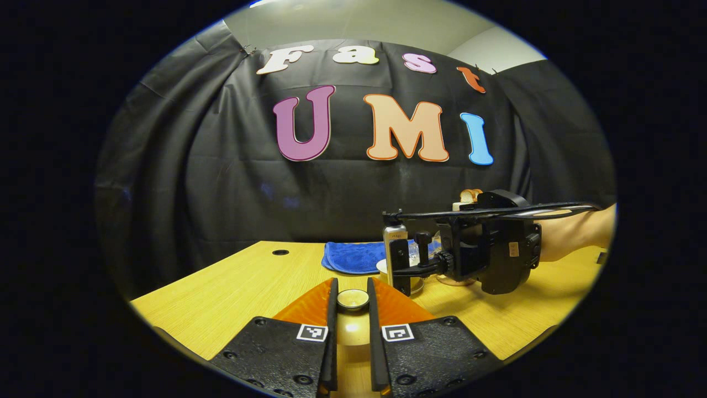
Q: At what distance from the camera does the point at (374,104) appear?
A: 56.0 cm
Q: The point at (433,77) and the point at (412,150): distance?
A: 49.4 cm
Q: what depth is the point at (275,267) at
A: 36.5 cm
